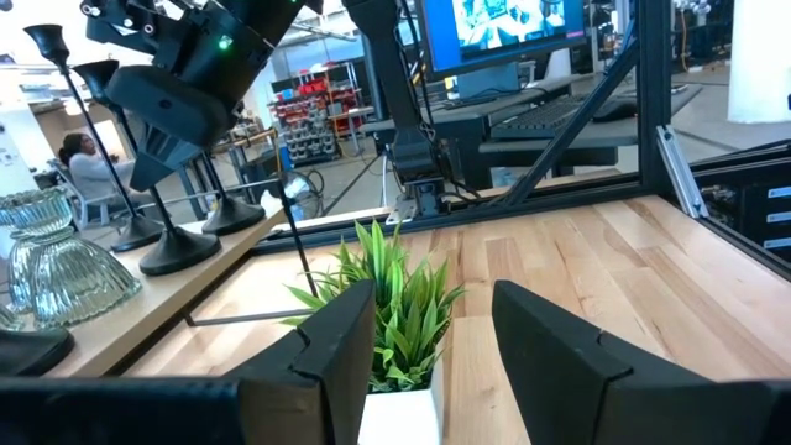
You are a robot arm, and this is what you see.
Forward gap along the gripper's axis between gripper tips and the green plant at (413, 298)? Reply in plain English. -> Approximately 0.133 m.
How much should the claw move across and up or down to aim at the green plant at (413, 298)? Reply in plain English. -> Jog 0.001 m to the left and 0.078 m down.
